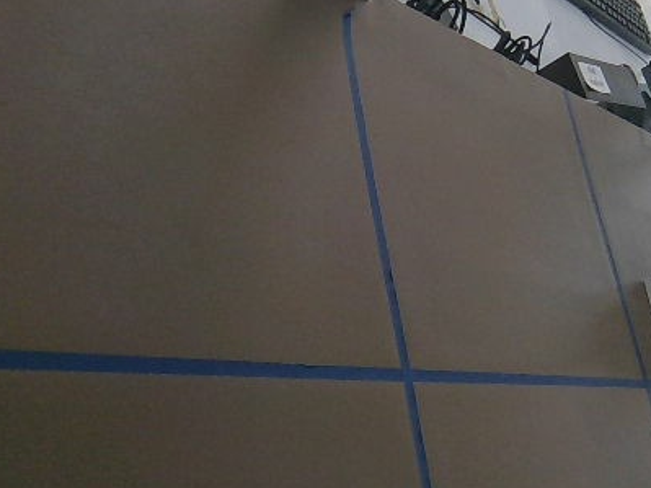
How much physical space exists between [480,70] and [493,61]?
0.042m

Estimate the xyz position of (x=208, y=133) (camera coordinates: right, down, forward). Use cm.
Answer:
(-8.3, -7.9, 54.8)

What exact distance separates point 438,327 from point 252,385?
0.201 metres

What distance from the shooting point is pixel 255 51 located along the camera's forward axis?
2.004ft

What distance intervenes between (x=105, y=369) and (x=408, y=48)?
1.548 feet

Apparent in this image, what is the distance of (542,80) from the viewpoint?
94.6 cm

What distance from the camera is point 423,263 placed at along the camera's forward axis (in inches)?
25.62

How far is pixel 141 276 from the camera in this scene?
470 mm

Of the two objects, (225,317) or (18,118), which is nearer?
(18,118)

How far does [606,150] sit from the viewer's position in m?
0.996

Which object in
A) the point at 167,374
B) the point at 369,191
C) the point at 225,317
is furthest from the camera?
the point at 369,191

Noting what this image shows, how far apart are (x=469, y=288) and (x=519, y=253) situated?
0.350 feet

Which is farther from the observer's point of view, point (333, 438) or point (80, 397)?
point (333, 438)

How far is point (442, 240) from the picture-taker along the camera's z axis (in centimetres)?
68.0

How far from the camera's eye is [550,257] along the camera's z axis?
796 mm

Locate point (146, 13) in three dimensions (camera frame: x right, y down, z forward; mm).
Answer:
(-126, -163, 551)

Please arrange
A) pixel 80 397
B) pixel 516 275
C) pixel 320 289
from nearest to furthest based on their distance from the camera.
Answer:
pixel 80 397 → pixel 320 289 → pixel 516 275

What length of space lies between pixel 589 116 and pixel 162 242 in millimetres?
714

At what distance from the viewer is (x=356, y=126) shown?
66.0cm

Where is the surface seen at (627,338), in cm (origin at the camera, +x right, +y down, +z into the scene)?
(34.5, 10.9, 84.1)

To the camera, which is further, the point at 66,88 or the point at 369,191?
the point at 369,191

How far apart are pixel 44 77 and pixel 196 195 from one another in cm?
11.6

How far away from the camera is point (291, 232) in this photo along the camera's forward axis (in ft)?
1.846
